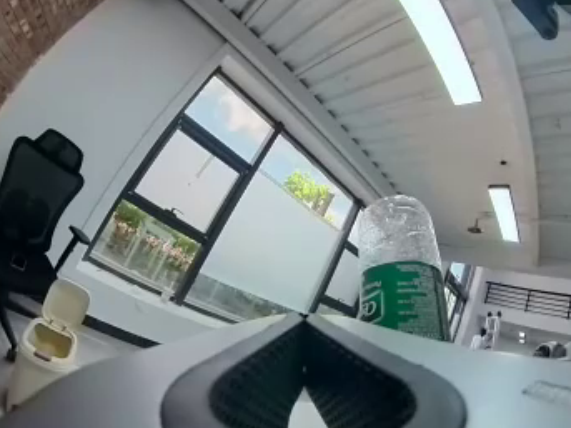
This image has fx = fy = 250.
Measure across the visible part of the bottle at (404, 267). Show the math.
Physical size ≈ 5.8 cm
Opposite edges: (360, 267), (440, 267)
Size in pixels = 440 - 360 = 80 px
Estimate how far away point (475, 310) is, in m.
6.586
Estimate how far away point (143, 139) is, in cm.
173.8
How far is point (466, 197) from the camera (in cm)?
291.2
